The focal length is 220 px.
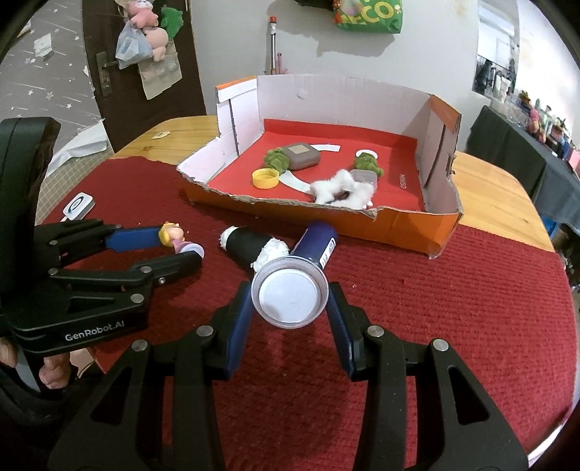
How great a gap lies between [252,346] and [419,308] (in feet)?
0.416

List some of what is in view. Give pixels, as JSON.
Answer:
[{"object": "round clear lid", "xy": [290, 296]}]

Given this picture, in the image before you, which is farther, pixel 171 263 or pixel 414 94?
pixel 414 94

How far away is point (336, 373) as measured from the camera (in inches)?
4.74

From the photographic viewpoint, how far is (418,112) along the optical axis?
0.816ft

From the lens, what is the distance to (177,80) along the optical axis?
1076mm

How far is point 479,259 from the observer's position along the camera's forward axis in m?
0.165

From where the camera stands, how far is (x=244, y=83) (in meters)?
0.273

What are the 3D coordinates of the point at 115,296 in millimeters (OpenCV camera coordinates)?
(-83, 31, 80)

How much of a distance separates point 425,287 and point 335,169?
182 millimetres

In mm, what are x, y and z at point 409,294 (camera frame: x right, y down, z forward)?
(95, 50, 154)

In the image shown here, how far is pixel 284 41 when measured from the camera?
92.4cm

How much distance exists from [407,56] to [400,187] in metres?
1.107

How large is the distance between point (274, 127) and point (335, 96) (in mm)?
117

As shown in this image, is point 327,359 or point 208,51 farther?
point 208,51

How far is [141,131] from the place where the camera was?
0.994 m

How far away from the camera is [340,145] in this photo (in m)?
0.320

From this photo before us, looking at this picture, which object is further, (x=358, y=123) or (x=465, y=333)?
(x=358, y=123)
